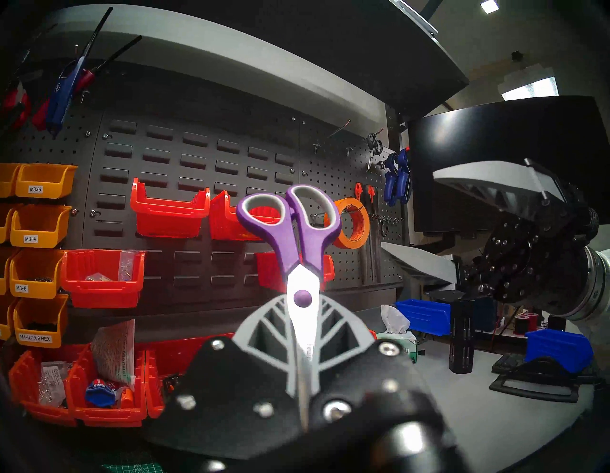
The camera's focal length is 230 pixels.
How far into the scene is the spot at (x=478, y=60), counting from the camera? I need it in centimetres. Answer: The camera is 85.4 centimetres from the spot at (x=478, y=60).
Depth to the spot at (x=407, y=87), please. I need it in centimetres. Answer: Maybe 74.3 centimetres.
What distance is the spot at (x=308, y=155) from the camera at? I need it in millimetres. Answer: The camera is 640 millimetres from the spot at (x=308, y=155).
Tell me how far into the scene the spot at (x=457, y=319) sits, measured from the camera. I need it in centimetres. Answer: 56.5 centimetres from the camera.
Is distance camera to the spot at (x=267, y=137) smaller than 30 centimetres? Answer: no
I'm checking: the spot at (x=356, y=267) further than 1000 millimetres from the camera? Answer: no
